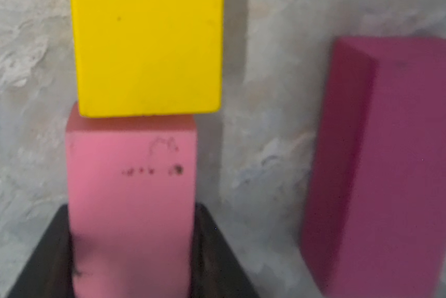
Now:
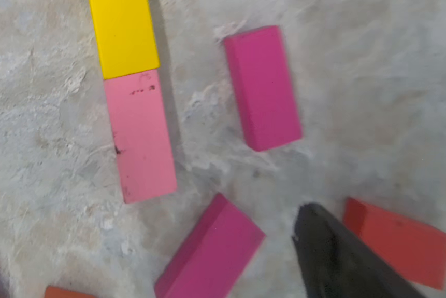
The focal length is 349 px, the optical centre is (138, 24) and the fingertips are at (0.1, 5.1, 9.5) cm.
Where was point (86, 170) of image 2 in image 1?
[23, 226]
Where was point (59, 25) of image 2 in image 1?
out of view
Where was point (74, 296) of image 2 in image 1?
out of view
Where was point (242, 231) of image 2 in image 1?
out of view
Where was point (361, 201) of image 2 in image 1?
out of view
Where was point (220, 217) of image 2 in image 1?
out of view
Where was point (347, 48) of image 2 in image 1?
out of view
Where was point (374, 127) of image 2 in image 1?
out of view
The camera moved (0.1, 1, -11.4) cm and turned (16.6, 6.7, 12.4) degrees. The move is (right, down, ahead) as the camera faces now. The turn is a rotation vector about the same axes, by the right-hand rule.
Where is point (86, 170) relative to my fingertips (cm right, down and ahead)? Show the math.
Match in image 1: (23, 226)
Lens distortion: small
Without the rotation = (23, 226) rotated by (-16.6, -6.7, -12.4) degrees = (12, 445)
Shift in y = 445 - 170 = 275 px
Pixels from centre = 445 - 24 = 421 px
Depth = (focal length * move down - pixels from centre * move ahead) / shift = (349 * 1 - 421 * (-11.4)) / 275 = (349 - (-4799.4)) / 275 = 5148.4 / 275 = 18.7 cm
Right of the camera ≈ -2.8 cm
Down from the camera ≈ 7.3 cm
Offset = (right, down, depth) - fingertips = (-2.8, 7.3, 18.7) - (0.1, 5.1, 9.5) = (-2.9, 2.2, 9.2) cm
Between the fingers? no
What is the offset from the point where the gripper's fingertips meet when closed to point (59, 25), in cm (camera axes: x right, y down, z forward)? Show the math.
Match in image 1: out of view, so can't triangulate
Estimated depth ≈ 18.9 cm
Right of the camera = (x - centre x) * depth / focal length = (59 - 138) * 18.9 / 349 = -4.3 cm
Down from the camera = (y - centre y) * depth / focal length = (25 - 24) * 18.9 / 349 = 0.1 cm
Offset = (right, down, depth) - fingertips = (-4.3, 0.1, 18.9) - (0.1, 5.1, 9.5) = (-4.4, -5.0, 9.4) cm
Between the fingers? no
